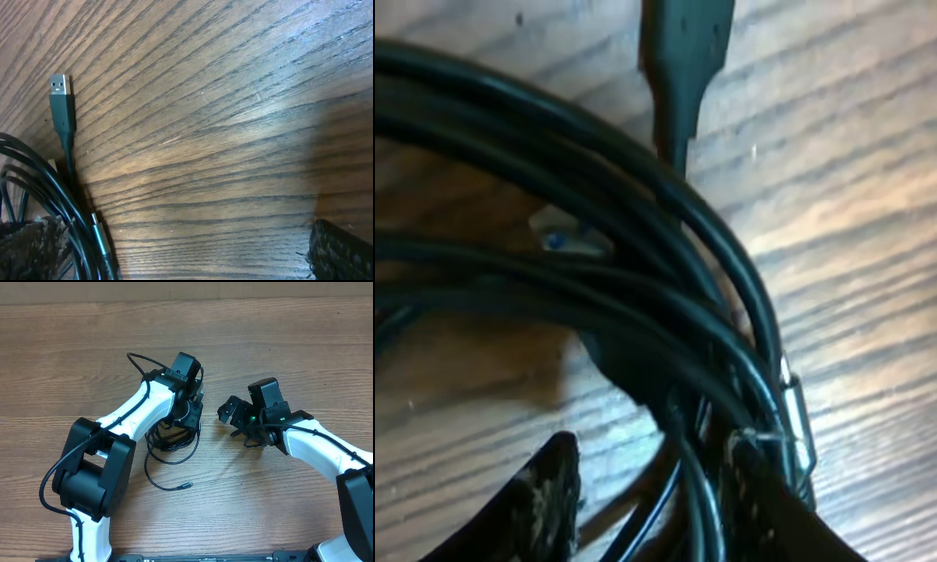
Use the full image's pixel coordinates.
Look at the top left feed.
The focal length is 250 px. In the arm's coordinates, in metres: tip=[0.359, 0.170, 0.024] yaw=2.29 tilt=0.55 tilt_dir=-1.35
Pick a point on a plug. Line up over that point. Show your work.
Plug: pixel (59, 86)
Going straight down, the gripper lands at: (221, 199)
Gap right in the image ≈ -0.111 m
Gap up in the image ≈ 0.056 m
Image right, in the arm's axes = (cos(yaw), sin(yaw)) = (cos(2.29), sin(2.29)) = (-0.659, 0.752)
Image up, in the arm's axes = (-sin(yaw), cos(yaw)) = (-0.752, -0.659)
Move = gap right × image right + gap up × image up = -0.111 × (-0.659, 0.752) + 0.056 × (-0.752, -0.659) = (0.031, -0.120) m
Goal = tip + move = (0.359, 0.170) + (0.031, -0.120) = (0.390, 0.050) m
Distance to move = √(0.031² + (-0.120)²) = 0.124 m
Lined up already (within 0.02 m)? 0.124 ≥ 0.02, so no
